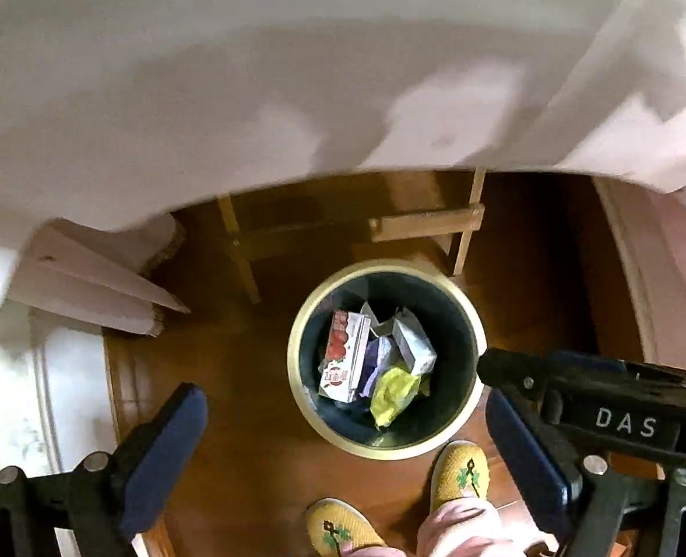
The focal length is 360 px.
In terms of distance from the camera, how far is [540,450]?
7.2 centimetres

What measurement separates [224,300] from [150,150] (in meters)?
0.567

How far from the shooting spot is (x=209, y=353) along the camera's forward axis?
2.046 ft

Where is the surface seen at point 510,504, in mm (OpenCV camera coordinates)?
(349, 467, 577)

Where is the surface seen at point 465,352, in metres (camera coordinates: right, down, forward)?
(0.159, 0.095, 0.439)

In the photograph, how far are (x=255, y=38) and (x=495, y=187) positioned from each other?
78.9 centimetres

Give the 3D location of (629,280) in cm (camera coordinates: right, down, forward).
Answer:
(44.0, -0.1, 42.2)

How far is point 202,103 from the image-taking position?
0.095 metres

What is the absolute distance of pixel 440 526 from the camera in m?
0.473

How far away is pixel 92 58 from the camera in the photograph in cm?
6.3

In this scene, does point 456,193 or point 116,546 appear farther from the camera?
point 456,193

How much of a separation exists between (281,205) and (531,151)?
0.622 metres

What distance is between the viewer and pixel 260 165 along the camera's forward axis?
0.460 ft

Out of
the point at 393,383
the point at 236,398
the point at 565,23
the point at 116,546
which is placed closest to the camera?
the point at 116,546

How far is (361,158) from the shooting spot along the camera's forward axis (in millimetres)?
149

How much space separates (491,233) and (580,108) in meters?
0.648

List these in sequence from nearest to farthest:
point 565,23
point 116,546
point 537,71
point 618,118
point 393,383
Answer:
point 116,546 → point 565,23 → point 537,71 → point 618,118 → point 393,383

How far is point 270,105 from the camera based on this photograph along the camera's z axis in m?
0.104

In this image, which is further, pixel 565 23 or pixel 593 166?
pixel 593 166

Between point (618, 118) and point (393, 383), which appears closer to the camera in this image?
point (618, 118)

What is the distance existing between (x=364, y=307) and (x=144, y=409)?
466 millimetres

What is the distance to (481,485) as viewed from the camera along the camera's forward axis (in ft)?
1.786

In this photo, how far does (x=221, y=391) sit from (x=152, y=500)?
0.586m
